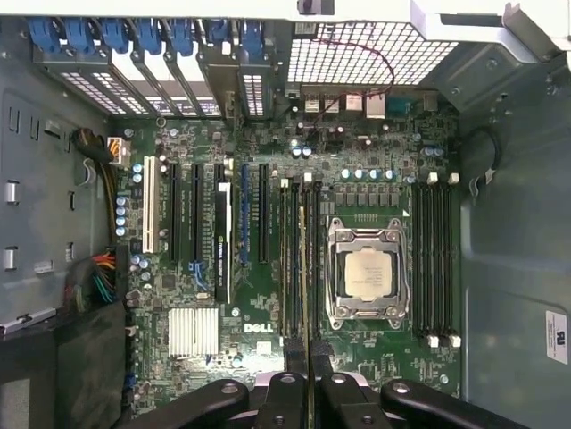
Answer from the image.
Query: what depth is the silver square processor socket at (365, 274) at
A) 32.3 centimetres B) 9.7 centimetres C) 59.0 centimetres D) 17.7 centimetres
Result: A)
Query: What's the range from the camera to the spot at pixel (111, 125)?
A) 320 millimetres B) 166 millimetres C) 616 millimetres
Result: A)
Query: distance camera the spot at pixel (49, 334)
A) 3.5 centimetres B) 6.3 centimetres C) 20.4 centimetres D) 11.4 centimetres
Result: C)
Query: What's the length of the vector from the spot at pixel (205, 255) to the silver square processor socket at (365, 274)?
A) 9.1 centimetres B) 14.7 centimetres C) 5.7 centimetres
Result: B)
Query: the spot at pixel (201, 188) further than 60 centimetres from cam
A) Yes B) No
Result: B)
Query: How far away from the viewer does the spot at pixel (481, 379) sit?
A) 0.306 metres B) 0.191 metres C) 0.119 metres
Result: A)
